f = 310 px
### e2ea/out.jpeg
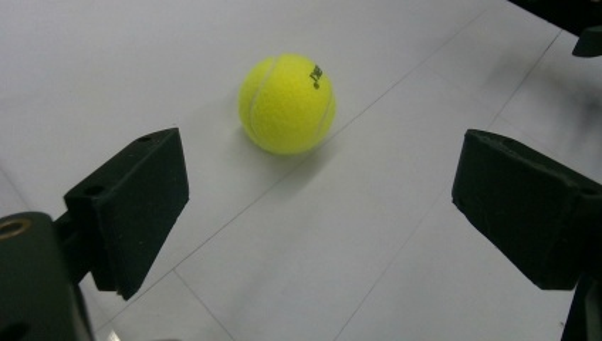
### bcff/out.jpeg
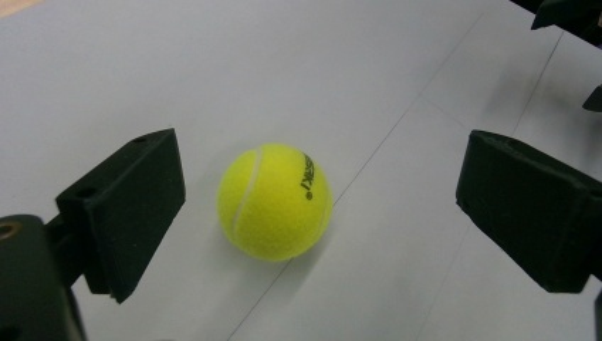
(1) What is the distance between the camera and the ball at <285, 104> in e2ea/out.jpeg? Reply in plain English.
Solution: The camera sees the ball at <285, 104> in e2ea/out.jpeg at a depth of 7 inches.
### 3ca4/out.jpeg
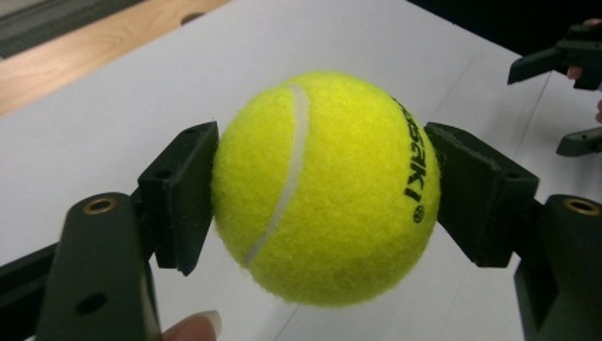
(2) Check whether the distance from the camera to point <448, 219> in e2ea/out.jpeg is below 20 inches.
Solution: yes
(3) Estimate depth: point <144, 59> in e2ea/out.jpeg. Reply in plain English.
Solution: Point <144, 59> in e2ea/out.jpeg is at a depth of 10 inches.
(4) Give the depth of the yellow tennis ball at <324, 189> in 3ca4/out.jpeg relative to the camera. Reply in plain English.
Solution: The distance from the camera to the yellow tennis ball at <324, 189> in 3ca4/out.jpeg is 2 inches.
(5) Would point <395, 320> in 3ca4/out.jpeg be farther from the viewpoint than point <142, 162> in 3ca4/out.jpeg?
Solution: no
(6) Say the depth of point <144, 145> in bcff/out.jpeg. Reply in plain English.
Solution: The range from the camera to point <144, 145> in bcff/out.jpeg is 3 inches.
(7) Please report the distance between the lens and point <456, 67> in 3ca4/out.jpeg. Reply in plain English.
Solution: The range from the camera to point <456, 67> in 3ca4/out.jpeg is 16 inches.
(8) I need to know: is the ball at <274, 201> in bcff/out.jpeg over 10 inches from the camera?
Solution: no
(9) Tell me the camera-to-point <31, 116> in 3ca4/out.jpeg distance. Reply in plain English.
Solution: Along the camera's viewing axis, point <31, 116> in 3ca4/out.jpeg is 11 inches out.
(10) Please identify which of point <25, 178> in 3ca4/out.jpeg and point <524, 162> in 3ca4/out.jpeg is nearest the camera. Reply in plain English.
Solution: Of point <25, 178> in 3ca4/out.jpeg and point <524, 162> in 3ca4/out.jpeg, the camera is closer to point <25, 178> in 3ca4/out.jpeg.
